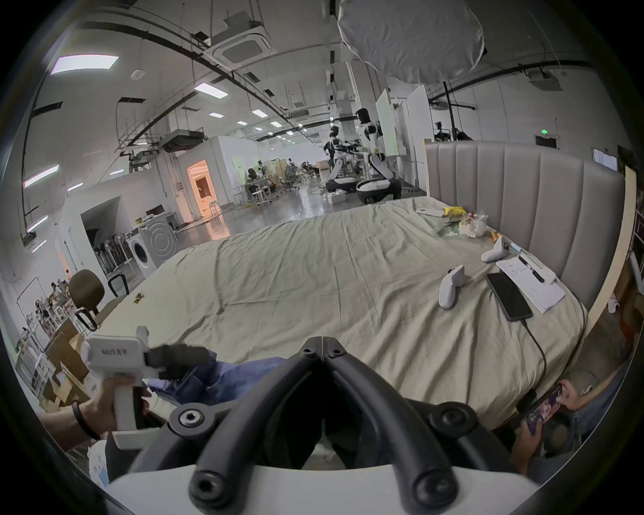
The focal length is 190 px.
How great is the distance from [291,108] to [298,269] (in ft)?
27.302

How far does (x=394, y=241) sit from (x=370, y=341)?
0.422 meters

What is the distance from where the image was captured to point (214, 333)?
423mm

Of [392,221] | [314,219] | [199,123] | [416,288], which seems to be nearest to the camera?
[416,288]

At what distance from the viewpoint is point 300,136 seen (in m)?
6.400

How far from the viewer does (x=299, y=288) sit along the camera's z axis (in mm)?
536

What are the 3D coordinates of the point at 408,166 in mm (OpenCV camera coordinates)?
(1768, -1868, 3375)

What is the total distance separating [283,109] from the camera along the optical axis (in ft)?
20.179

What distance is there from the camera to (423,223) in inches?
28.94

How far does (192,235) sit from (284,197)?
2976 millimetres

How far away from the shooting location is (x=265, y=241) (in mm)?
949

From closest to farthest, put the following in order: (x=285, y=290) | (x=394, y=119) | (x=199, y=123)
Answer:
(x=285, y=290) → (x=394, y=119) → (x=199, y=123)

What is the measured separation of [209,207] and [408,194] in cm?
668.7

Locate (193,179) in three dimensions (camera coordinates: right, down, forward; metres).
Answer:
(-5.156, -3.139, 6.106)

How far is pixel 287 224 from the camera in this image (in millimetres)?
1153

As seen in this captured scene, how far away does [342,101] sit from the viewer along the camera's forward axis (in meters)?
5.655

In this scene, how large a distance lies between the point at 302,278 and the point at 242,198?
7.066m

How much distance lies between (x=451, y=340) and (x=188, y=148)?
28.405ft

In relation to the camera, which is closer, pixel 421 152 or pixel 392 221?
pixel 392 221

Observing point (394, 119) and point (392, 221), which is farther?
point (394, 119)

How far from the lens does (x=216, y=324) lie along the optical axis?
45.5 centimetres

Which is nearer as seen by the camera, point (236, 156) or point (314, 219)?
point (314, 219)

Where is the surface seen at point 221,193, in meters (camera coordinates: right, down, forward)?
(-3.867, -2.472, 6.435)
